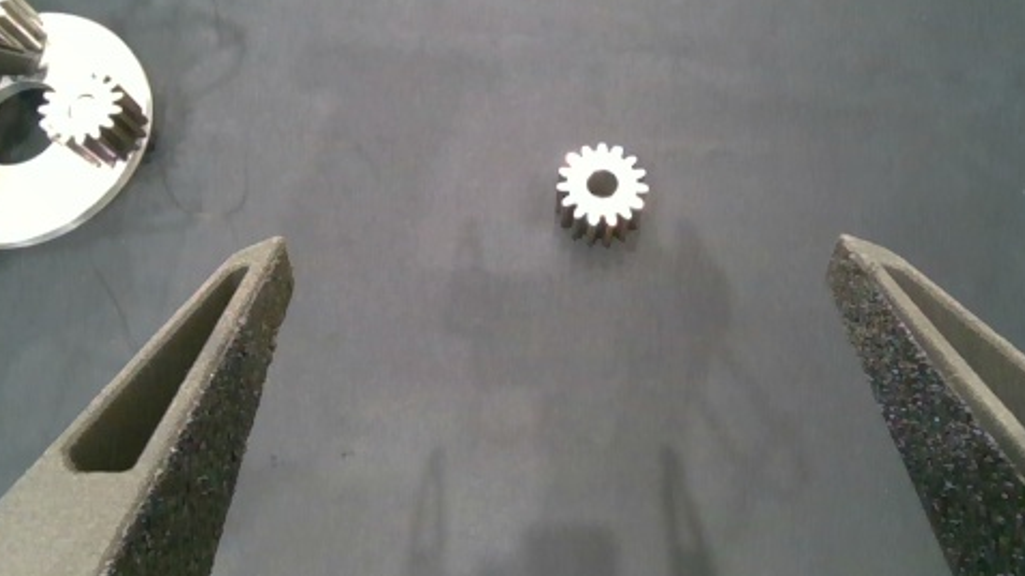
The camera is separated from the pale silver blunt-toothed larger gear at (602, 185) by 33.2 cm.
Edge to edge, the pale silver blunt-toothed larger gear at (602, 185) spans 4.0 cm.
